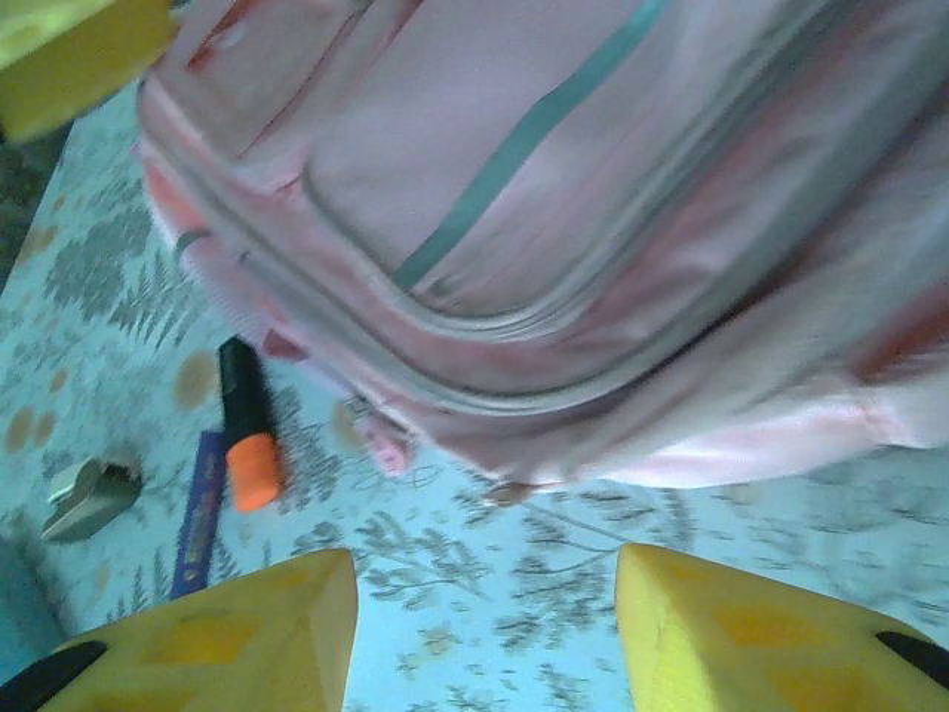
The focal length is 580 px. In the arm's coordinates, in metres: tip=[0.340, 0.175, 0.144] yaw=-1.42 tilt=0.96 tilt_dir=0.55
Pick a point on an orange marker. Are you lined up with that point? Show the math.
Orange marker: at (249, 444)
Where the gripper would land if it went straight down: (667, 591)
Offset right in the image ≈ -0.200 m
Offset up in the image ≈ 0.078 m
Image right, in the arm's axes = (cos(yaw), sin(yaw)) = (cos(-1.42), sin(-1.42)) = (0.150, -0.989)
Image up, in the arm's axes = (-sin(yaw), cos(yaw)) = (0.989, 0.150)
Move = offset right · image right + offset up · image up = -0.200 · (0.150, -0.989) + 0.078 · (0.989, 0.150) = (0.047, 0.209) m
New position = tip + move = (0.340, 0.175) + (0.047, 0.209) = (0.387, 0.384) m
Length of the move = √(0.047² + 0.209²) = 0.214 m
Lined up (within 0.02 m)? 0.214 ≥ 0.02, so no
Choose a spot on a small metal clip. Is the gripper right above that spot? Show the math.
Small metal clip: at (89, 497)
Where the gripper would land if it went straight down: (667, 591)
Offset right in the image ≈ -0.322 m
Offset up in the image ≈ 0.061 m
Image right, in the arm's axes = (cos(yaw), sin(yaw)) = (cos(-1.42), sin(-1.42)) = (0.150, -0.989)
Image up, in the arm's axes = (-sin(yaw), cos(yaw)) = (0.989, 0.150)
Move = offset right · image right + offset up · image up = -0.322 · (0.150, -0.989) + 0.061 · (0.989, 0.150) = (0.012, 0.328) m
New position = tip + move = (0.340, 0.175) + (0.012, 0.328) = (0.352, 0.503) m
Length of the move = √(0.012² + 0.328²) = 0.328 m
Lined up (within 0.02 m)? 0.328 ≥ 0.02, so no
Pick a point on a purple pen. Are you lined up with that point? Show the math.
Purple pen: at (197, 513)
Where the gripper would land if it went straight down: (667, 591)
Offset right in the image ≈ -0.240 m
Offset up in the image ≈ 0.047 m
Image right, in the arm's axes = (cos(yaw), sin(yaw)) = (cos(-1.42), sin(-1.42)) = (0.150, -0.989)
Image up, in the arm's axes = (-sin(yaw), cos(yaw)) = (0.989, 0.150)
Move = offset right · image right + offset up · image up = -0.240 · (0.150, -0.989) + 0.047 · (0.989, 0.150) = (0.010, 0.244) m
New position = tip + move = (0.340, 0.175) + (0.010, 0.244) = (0.350, 0.419) m
Length of the move = √(0.010² + 0.244²) = 0.244 m
Lined up (within 0.02 m)? 0.244 ≥ 0.02, so no
